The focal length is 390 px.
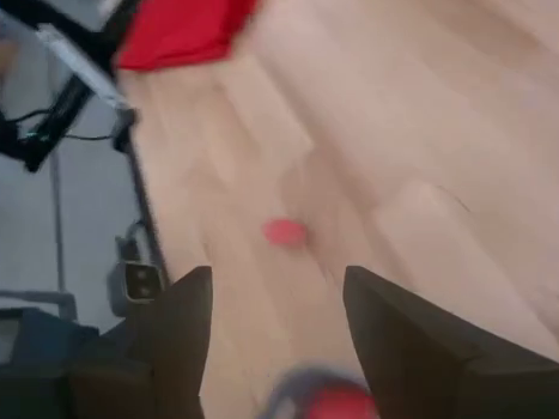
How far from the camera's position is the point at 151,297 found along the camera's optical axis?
1.131 ft

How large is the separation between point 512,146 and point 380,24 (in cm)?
14.1

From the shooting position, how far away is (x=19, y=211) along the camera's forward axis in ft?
9.122

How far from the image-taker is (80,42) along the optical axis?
55.6 cm

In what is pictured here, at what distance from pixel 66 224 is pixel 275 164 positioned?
2292 mm

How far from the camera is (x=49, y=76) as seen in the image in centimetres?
321.7

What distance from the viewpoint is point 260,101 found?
1.197 ft

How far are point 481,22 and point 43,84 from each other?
151.93 inches

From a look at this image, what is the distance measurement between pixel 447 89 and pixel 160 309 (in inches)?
9.59

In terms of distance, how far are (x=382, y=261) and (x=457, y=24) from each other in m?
0.163

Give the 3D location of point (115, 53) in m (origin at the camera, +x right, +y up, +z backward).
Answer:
(-0.257, 0.245, -0.587)

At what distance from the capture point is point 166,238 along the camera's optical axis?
1.308ft

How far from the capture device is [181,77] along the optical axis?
464 mm

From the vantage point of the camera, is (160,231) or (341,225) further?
(160,231)

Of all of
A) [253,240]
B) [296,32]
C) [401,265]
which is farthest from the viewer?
[296,32]

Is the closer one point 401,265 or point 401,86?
point 401,265

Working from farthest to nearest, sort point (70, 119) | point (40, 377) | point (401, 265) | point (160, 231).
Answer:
1. point (70, 119)
2. point (160, 231)
3. point (401, 265)
4. point (40, 377)

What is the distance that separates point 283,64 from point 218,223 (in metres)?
0.158

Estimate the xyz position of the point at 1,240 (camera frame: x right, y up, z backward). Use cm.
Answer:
(-218.7, -24.1, -286.3)

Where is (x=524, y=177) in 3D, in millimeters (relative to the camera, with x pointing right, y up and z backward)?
(131, 17, -218)

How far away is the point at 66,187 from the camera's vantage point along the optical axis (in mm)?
2371

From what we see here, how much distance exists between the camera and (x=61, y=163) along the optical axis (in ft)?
8.294

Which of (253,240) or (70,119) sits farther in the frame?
(70,119)
